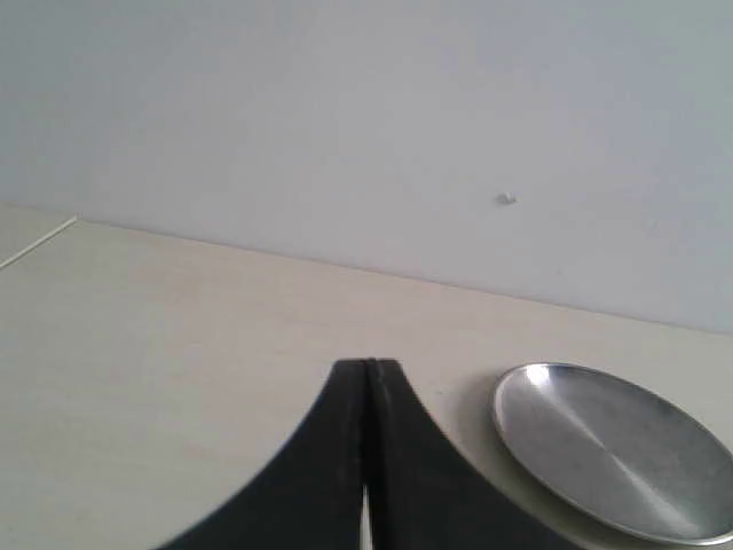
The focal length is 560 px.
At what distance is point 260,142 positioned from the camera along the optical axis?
675 millimetres

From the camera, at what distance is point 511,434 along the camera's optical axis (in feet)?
1.513

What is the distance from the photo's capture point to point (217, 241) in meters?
0.732

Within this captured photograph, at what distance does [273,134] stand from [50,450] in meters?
0.410

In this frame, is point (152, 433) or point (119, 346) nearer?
point (152, 433)

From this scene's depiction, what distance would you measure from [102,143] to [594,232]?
61.1 cm

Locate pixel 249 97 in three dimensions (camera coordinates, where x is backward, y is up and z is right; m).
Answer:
(-0.653, 0.174, -0.133)

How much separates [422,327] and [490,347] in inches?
2.99

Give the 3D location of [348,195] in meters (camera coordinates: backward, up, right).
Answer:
(-0.698, 0.066, -0.020)

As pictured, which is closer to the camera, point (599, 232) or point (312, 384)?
point (312, 384)

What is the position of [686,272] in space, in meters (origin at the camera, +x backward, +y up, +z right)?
(-0.719, -0.029, 0.406)

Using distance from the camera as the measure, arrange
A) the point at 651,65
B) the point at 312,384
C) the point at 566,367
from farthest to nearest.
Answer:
the point at 651,65, the point at 566,367, the point at 312,384

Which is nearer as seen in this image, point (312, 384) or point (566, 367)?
point (312, 384)

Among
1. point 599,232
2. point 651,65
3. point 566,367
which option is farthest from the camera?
point 599,232

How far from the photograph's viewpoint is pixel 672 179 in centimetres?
67.1

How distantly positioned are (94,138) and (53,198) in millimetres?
105

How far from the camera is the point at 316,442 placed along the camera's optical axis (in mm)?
78

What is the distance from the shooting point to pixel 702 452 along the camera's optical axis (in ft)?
1.584

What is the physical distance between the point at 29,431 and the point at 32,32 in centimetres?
46.1

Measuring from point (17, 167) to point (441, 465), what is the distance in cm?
77.9

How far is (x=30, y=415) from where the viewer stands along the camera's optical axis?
0.404 m

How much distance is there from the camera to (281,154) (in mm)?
680

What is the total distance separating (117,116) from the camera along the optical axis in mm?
670
